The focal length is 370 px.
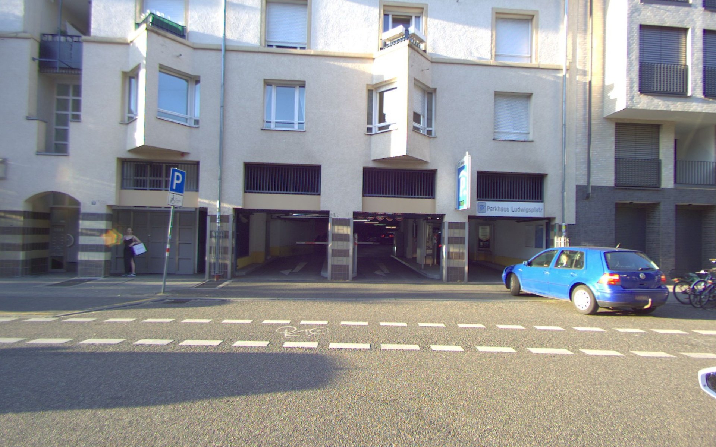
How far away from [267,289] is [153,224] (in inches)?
238

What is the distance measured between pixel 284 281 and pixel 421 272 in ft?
18.0

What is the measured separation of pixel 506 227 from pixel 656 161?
19.5 ft

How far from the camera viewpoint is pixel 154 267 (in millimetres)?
13325

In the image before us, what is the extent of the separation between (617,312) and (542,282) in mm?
1667

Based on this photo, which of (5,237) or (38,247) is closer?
(5,237)

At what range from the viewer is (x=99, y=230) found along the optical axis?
467 inches

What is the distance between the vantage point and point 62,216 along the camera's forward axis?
13037 mm

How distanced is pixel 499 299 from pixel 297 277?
6.32m

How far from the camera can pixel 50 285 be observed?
998 cm

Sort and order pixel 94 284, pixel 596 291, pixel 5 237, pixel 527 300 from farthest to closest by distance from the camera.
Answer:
pixel 5 237 → pixel 94 284 → pixel 527 300 → pixel 596 291

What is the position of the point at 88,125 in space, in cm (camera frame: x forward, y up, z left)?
(1182, 312, 878)

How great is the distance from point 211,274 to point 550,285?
10.0 meters

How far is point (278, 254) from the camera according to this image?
2159 cm

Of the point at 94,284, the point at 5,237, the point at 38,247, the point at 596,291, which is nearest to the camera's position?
the point at 596,291

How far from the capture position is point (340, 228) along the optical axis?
40.7 ft

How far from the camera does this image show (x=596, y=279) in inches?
302

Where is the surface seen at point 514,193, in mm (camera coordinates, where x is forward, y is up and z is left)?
(13130, 1114, -5502)

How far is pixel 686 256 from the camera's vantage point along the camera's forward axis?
14.1 meters

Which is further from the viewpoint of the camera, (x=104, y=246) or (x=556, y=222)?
(x=556, y=222)

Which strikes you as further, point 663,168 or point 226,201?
point 663,168

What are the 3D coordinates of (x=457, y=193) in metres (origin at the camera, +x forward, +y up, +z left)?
(12.35, 1.05, -3.26)

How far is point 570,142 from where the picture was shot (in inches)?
518
